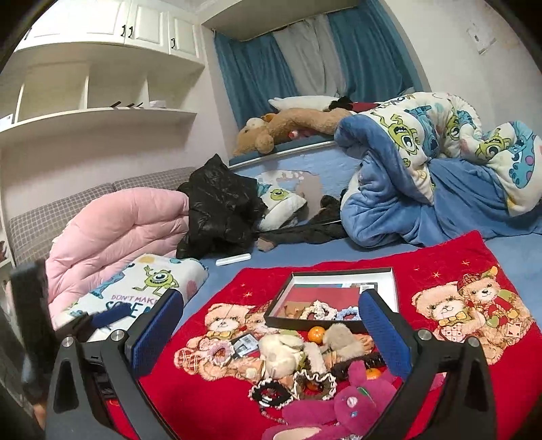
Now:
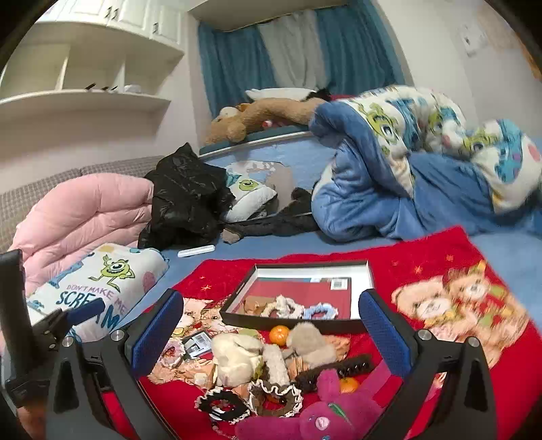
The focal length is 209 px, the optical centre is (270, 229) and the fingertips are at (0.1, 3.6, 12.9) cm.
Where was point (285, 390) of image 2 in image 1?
[324, 377]
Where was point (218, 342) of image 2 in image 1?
[265, 342]
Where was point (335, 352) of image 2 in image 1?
[363, 348]
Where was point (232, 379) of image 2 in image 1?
[279, 371]
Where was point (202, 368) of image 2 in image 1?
[252, 364]
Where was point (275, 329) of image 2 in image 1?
[313, 329]
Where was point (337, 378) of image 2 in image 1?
[364, 367]
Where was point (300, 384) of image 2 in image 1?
[334, 373]
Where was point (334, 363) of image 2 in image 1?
[362, 356]
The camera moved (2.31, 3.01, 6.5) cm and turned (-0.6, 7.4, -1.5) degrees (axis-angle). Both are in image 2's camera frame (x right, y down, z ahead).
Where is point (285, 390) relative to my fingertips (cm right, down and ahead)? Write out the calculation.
In image 1: (324, 377)
Lens distortion: too large to triangulate
Depth ~ 19.0 cm
Right of the camera ~ 1.8 cm
Down from the camera ~ 18.8 cm
Offset = (right, down, depth) - fingertips = (1.8, 18.8, 19.0) - (0.1, 3.6, 12.9) = (1.7, 15.2, 6.1) cm
Between the fingers? no
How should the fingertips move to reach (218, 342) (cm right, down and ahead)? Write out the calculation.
In image 1: (265, 342)
Lens distortion: too large to triangulate
Depth ~ 29.8 cm
Right of the camera ~ -8.5 cm
Down from the camera ~ 18.5 cm
Offset = (right, down, depth) - fingertips = (-8.5, 18.5, 29.8) - (0.1, 3.6, 12.9) = (-8.6, 14.9, 16.9) cm
Between the fingers? no
